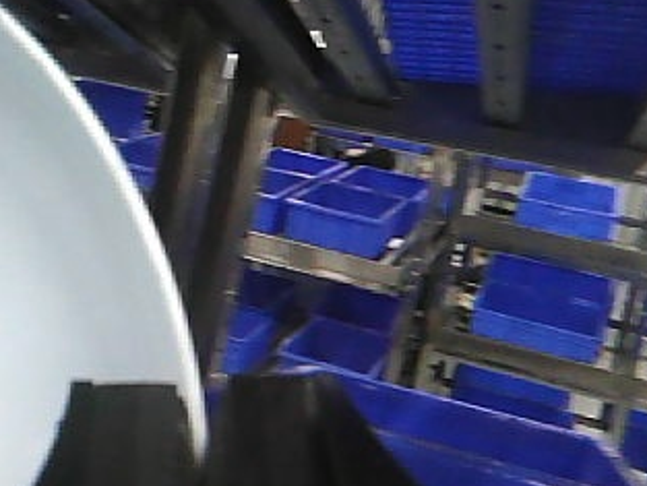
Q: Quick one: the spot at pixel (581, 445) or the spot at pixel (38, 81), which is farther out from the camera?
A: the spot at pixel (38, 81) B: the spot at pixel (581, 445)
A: B
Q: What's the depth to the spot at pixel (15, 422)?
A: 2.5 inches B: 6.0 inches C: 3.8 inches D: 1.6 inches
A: B
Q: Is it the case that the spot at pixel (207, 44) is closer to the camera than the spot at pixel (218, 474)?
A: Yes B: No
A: B
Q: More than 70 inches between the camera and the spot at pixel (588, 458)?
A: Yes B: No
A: B
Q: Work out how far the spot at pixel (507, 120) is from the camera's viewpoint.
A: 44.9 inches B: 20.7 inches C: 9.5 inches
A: A
